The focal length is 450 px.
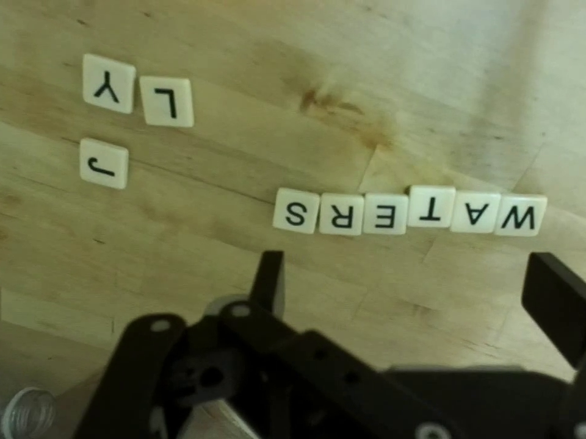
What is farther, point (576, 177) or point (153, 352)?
point (576, 177)

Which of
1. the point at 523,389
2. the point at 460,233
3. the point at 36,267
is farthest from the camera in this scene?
the point at 36,267

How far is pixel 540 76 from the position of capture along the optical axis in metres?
0.160

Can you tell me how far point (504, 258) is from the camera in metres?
0.199

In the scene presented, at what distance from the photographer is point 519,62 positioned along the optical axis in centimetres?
15.8

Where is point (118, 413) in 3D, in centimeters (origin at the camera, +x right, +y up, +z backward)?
(-3.2, -3.5, -8.3)

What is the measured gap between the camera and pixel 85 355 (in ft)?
0.849

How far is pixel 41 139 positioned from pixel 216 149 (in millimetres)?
74

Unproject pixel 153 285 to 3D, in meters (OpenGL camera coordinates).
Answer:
(-0.069, -0.033, -0.228)

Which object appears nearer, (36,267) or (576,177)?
(576,177)

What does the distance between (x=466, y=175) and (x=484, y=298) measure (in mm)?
66

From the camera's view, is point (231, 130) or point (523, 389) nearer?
point (523, 389)

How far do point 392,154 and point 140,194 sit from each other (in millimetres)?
112

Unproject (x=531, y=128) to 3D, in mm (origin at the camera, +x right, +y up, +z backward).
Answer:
(93, 35, -169)

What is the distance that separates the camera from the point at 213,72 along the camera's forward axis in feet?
0.568

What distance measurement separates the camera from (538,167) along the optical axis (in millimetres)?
176

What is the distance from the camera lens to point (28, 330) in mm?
254

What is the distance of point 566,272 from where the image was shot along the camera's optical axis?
0.440ft

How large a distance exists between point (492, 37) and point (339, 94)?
2.26 inches

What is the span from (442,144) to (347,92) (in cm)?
4.4

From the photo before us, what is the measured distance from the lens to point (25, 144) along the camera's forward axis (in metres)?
0.197

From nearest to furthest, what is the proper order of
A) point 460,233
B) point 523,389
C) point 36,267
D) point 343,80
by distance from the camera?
1. point 523,389
2. point 343,80
3. point 460,233
4. point 36,267

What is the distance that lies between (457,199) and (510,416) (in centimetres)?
11.6
